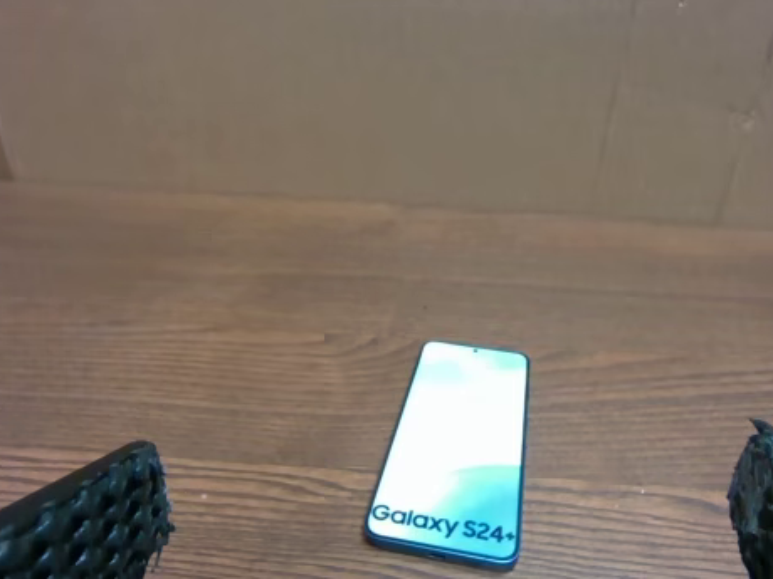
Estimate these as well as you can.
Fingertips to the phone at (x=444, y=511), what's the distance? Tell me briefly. 7.6 in from the fingertips.
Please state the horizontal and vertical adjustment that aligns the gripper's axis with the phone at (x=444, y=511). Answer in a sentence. It's 0.2 in to the right and 5.9 in down in the gripper's frame.
